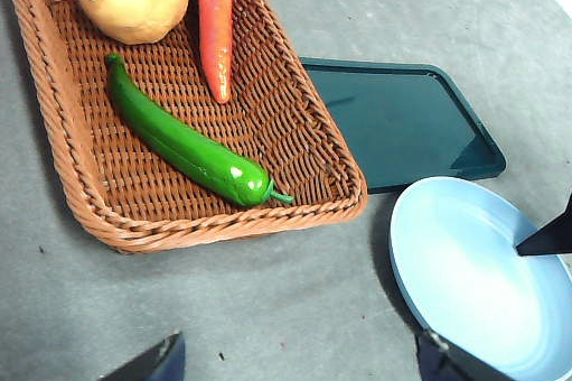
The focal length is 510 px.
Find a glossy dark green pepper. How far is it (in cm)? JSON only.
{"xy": [236, 177], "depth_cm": 33.7}
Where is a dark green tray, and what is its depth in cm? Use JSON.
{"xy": [409, 126], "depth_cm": 53.0}
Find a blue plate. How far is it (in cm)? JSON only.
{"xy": [508, 306], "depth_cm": 44.7}
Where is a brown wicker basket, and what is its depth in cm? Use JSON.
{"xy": [140, 205], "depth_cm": 32.9}
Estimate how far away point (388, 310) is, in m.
0.389
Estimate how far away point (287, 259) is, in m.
0.372
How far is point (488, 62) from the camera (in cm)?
70.5
